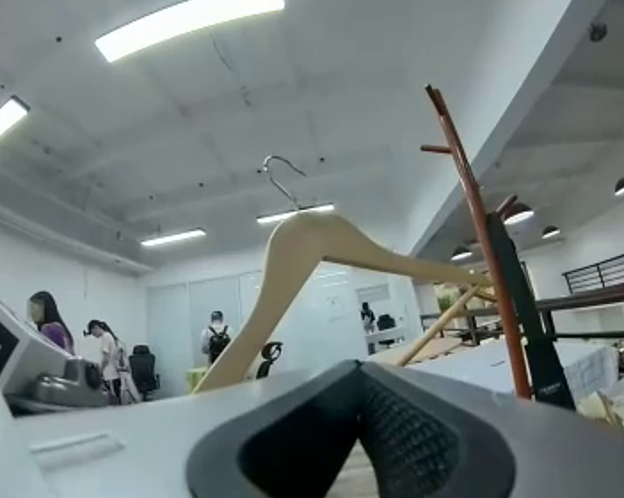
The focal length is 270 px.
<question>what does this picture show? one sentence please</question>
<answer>a wooden clothes hanger stands up in front of a dark gripper in a bright white room, with a brown wooden rack to the right and a few people in the background.</answer>
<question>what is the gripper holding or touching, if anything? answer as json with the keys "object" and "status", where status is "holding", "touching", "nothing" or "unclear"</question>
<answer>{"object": "wooden clothes hanger", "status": "unclear"}</answer>
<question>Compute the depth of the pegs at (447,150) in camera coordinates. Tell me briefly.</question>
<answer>Estimated at 0.59 m.</answer>
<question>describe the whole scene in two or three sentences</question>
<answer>the camera looks over a dark gripper at a light wooden hanger with a metal hook, with a reddish-brown wooden stand to its right. behind them is a large white room with long ceiling lights, and a few people are standing on the left and near the middle. there are also office chairs in the back and round hanging lamps over on the right.</answer>
